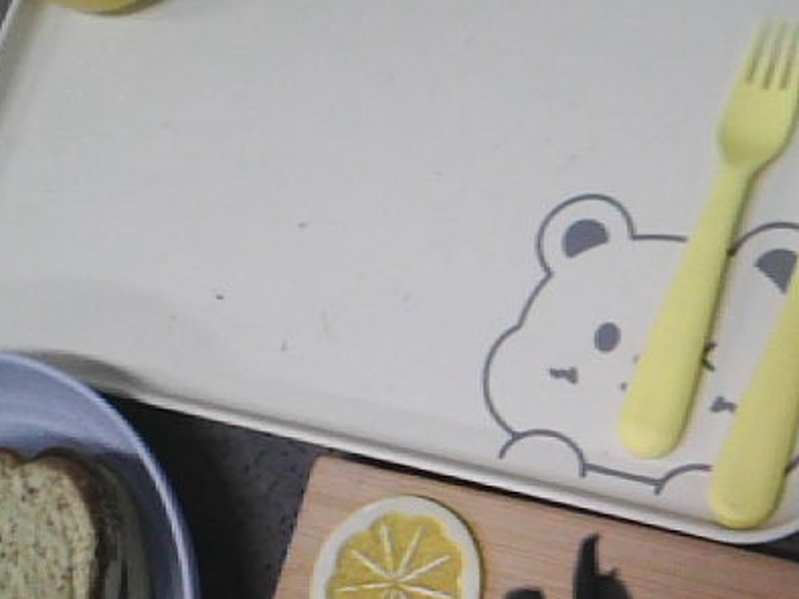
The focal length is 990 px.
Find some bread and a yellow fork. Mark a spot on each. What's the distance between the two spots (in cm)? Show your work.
Bread: at (19, 579), depth ~ 32.0 cm
Yellow fork: at (761, 110), depth ~ 34.5 cm
Gap across the image ~ 28.9 cm
Depth gap = 34.5 - 32.0 = 2.5 cm
Distance = sqrt(gap across the image**2 + depth gap**2) = sqrt(28.9**2 + 2.5**2) = 29.0 cm
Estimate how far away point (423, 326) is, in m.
0.36
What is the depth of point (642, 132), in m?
0.36
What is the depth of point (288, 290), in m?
0.37
